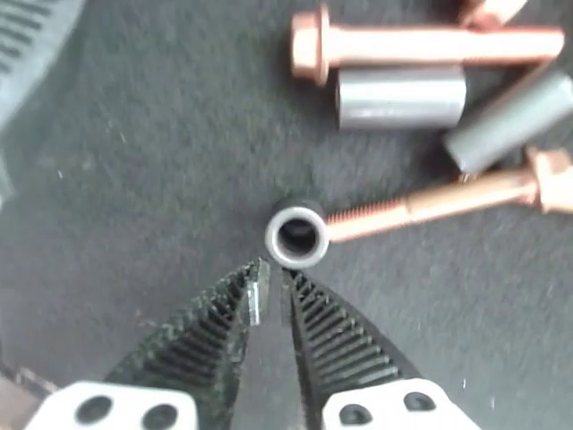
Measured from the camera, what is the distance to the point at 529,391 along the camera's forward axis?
0.200 m

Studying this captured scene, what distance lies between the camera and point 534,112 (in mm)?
124

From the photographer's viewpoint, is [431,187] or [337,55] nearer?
[337,55]

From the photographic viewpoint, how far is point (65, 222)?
6.62 inches

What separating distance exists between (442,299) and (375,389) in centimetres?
11.2

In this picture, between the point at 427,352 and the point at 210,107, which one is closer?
the point at 210,107

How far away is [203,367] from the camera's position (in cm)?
8.8

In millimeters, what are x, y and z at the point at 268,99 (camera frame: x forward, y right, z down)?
(145, -5, -39)

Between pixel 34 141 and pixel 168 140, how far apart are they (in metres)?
0.051

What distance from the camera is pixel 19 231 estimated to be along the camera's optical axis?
0.559 ft

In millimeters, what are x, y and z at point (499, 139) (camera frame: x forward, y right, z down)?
(129, 69, -22)

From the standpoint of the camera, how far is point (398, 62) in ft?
0.406

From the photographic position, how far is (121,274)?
0.178m

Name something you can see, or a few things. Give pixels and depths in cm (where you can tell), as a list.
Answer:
- sleeve [295,238]
- bolt [439,202]: 14.1 cm

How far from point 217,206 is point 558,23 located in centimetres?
13.3

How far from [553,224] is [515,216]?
0.016m

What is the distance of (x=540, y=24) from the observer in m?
0.130

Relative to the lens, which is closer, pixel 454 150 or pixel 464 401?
pixel 454 150
